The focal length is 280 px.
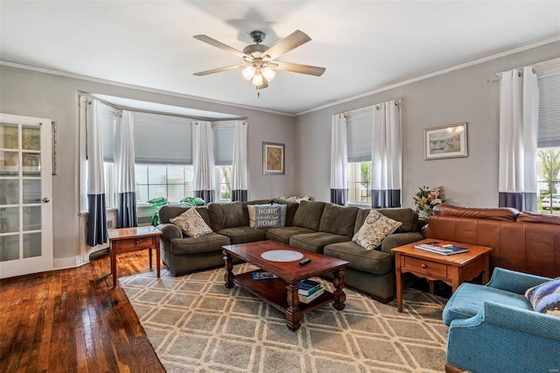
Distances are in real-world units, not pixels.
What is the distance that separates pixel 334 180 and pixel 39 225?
4.63 metres

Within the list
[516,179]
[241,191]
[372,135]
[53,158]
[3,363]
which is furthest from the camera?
[241,191]

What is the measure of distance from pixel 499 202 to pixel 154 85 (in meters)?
5.08

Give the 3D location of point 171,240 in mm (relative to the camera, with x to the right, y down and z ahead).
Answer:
(-1429, 712, 3658)

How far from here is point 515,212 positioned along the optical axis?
8.56 ft

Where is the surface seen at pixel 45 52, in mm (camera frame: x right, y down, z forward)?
(-2750, -1572, 3238)

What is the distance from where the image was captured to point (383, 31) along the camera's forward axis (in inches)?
111

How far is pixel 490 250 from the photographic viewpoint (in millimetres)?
2525

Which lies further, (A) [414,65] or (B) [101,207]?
(B) [101,207]

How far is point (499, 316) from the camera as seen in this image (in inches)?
55.6

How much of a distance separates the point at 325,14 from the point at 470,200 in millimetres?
2931

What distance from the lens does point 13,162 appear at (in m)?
3.63

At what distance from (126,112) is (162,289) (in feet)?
11.0

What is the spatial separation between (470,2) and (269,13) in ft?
5.66

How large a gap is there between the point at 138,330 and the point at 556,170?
4605 mm

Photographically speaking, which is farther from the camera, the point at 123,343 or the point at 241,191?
the point at 241,191

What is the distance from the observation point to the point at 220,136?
5.90 metres

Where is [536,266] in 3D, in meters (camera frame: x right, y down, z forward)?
(2.21, 0.69, 2.38)

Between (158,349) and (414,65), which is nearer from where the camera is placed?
(158,349)

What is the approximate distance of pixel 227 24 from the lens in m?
2.66

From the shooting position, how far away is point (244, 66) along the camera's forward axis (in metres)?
2.85

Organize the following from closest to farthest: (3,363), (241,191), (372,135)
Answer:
(3,363) → (372,135) → (241,191)

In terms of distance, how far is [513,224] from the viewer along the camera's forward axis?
8.32ft
